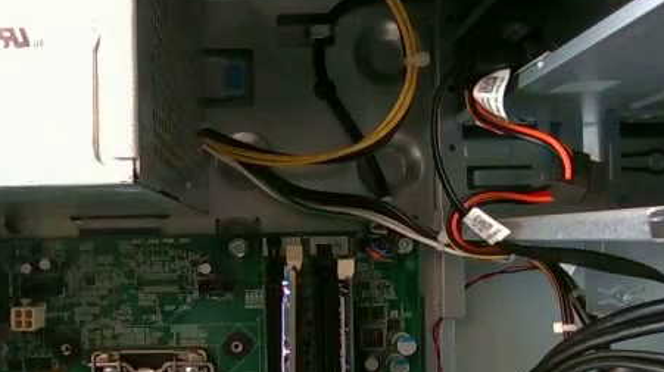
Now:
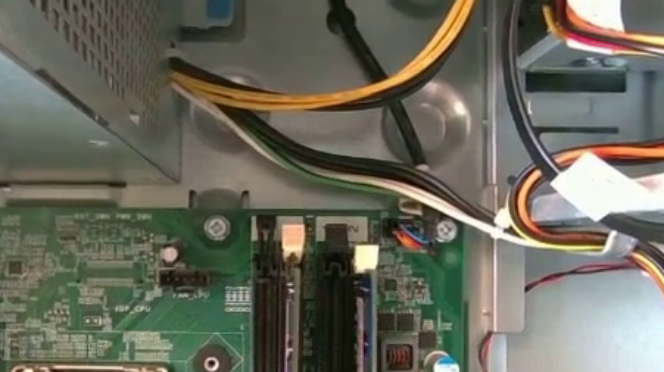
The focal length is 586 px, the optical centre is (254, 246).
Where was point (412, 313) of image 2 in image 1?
[382, 306]
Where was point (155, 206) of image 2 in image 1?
[191, 232]
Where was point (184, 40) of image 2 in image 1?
[208, 107]
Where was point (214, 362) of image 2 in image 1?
[238, 345]
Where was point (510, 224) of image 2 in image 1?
[448, 241]
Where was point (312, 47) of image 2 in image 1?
[304, 110]
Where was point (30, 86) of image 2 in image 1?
[153, 196]
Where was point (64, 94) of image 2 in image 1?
[166, 195]
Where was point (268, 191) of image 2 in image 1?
[273, 217]
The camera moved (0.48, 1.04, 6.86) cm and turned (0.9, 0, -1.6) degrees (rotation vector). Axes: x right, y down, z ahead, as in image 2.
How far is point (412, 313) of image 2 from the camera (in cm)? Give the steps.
Match in image 1: (382, 306)
Lens distortion: small
With the camera's turn undone = (382, 306) rotated by (-0.9, 0, 1.6) degrees = (380, 319)
Shift in x = 380 − 412 = -32 px
Pixels from centre = 380 − 254 = 126 px
Depth = (focal length × move right − pixels from centre × move ahead) ÷ shift = (586 × 0.48 − 126 × 6.86) ÷ (-32) = (281.28 − 864.36) ÷ (-32) = -583.08 ÷ (-32) = 18.2 cm
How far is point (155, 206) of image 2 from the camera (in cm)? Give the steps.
Match in image 1: (191, 232)
Lens distortion: small
With the camera's turn undone = (191, 232) rotated by (-0.9, 0, 1.6) degrees = (191, 239)
Shift in x = 191 − 155 = 36 px
Pixels from centre = 191 − 254 = -63 px
Depth = (focal length × move right − pixels from centre × move ahead) ÷ shift = (586 × 0.48 − (-63) × 6.86) ÷ 36 = (281.28 − (-432.18)) ÷ 36 = 713.46 ÷ 36 = 19.8 cm
